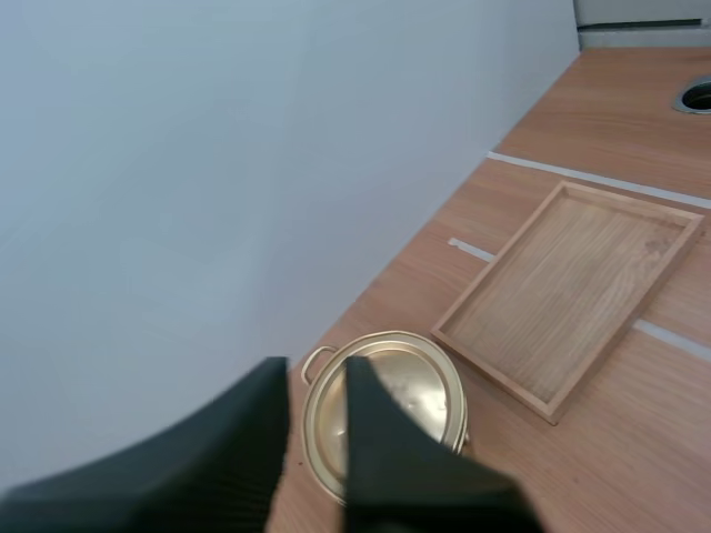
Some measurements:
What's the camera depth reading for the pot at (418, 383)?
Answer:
Around 41.5 centimeters.
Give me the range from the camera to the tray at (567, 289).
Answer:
47.1 centimeters from the camera.
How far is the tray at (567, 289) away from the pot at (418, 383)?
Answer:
~20.0 centimeters
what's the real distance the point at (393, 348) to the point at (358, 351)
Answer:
The distance is about 4.0 centimeters.
